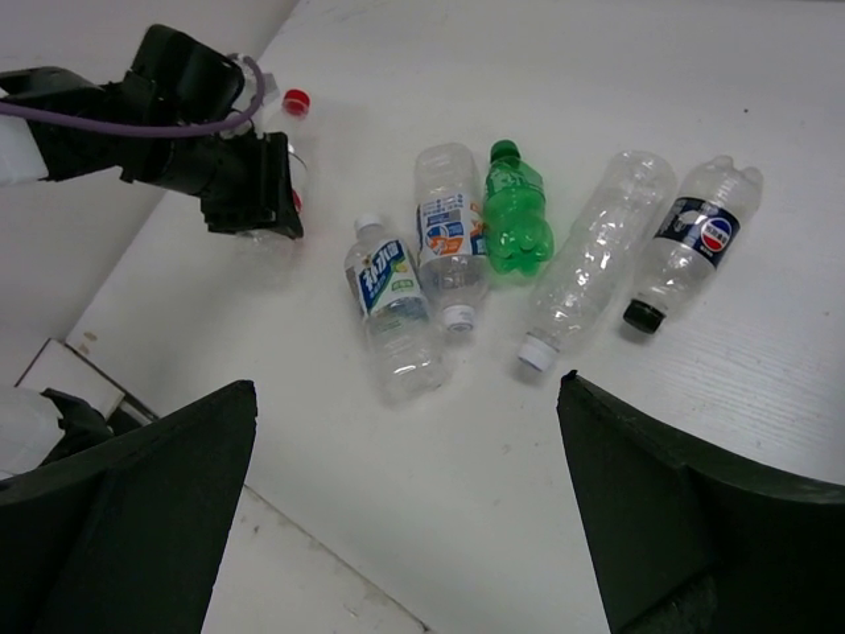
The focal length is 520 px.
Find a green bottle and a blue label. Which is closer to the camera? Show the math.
Green bottle: at (518, 231), depth ~ 47.3 cm
Blue label: at (696, 223), depth ~ 41.6 cm
Comparison: 41.6 < 47.3
Closer: blue label
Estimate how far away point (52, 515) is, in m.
0.068
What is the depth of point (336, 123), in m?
0.696
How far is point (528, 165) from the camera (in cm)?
53.3
